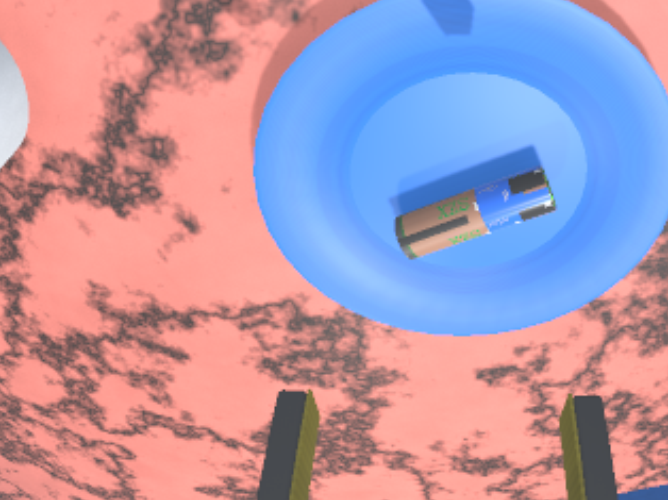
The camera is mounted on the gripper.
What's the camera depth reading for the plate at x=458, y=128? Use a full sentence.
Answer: The camera is separated from the plate at x=458, y=128 by 219 millimeters.
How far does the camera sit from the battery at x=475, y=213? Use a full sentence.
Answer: In camera coordinates, the battery at x=475, y=213 has a depth of 224 millimeters.
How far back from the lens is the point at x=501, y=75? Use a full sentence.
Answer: Looking through the camera, the point at x=501, y=75 is about 200 millimeters away.
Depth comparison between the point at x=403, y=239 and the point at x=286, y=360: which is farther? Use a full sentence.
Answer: Measured from the camera, the farther of the point at x=403, y=239 and the point at x=286, y=360 is the point at x=286, y=360.
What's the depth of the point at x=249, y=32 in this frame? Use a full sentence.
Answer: The point at x=249, y=32 sits 207 millimeters from the camera.
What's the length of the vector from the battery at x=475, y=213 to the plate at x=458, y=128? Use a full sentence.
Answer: The plate at x=458, y=128 lies at a distance from the battery at x=475, y=213 of about 37 millimeters.
